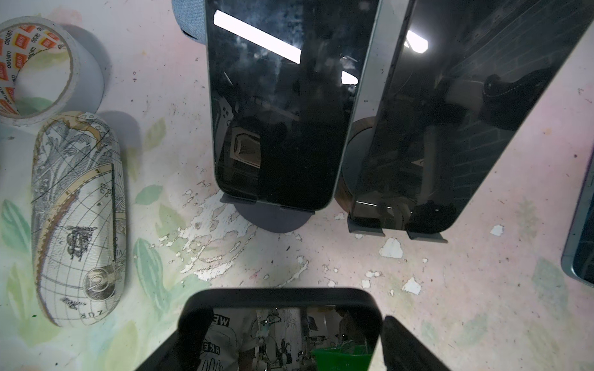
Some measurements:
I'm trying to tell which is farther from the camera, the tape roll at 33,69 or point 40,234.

the tape roll at 33,69

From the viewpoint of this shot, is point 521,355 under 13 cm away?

no

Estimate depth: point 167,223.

approx. 18.7 cm

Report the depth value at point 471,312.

approx. 19.0 cm

